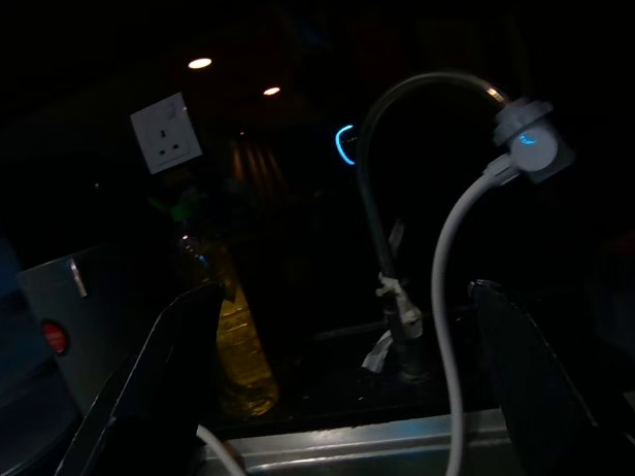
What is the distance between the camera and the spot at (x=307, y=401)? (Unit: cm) Roughly 47.9 cm from the viewpoint.
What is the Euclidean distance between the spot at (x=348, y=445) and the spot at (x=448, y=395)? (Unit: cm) Around 11.4 cm.
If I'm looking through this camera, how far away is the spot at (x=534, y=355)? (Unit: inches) It's 3.1 in away.
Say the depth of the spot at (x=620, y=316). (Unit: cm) Maybe 37.5 cm.
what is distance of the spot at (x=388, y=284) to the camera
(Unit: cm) 43.1 cm, roughly.
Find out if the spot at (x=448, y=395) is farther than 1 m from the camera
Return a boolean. False
